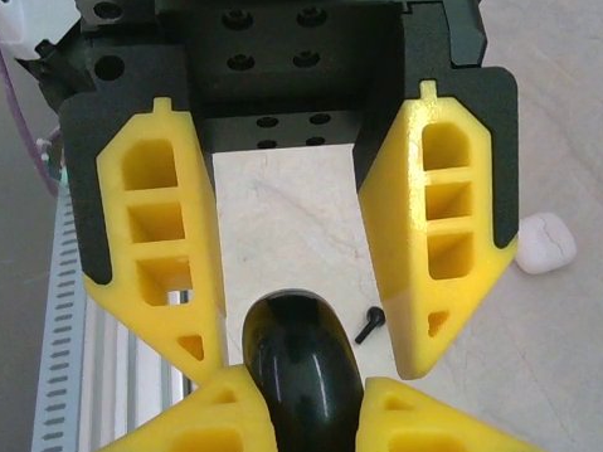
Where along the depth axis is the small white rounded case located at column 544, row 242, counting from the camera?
I'd say 36.9 cm.
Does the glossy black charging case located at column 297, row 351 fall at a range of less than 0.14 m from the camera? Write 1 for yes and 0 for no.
1
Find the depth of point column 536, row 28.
Point column 536, row 28 sits about 48.3 cm away.
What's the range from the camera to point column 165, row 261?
Depth: 10.0 cm.
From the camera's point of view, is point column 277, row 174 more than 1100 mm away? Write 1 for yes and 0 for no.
0
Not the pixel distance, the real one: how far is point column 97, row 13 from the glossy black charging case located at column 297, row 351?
About 8.4 cm, straight-line.
